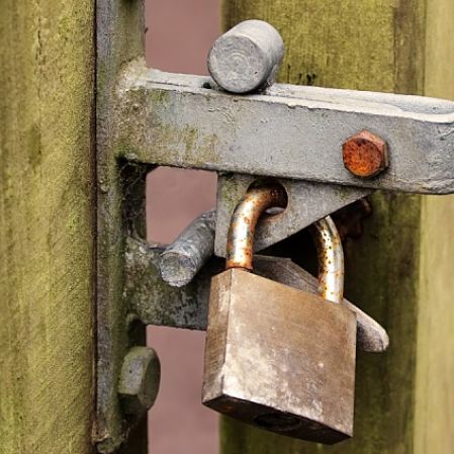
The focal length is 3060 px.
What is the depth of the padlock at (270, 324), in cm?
82.6
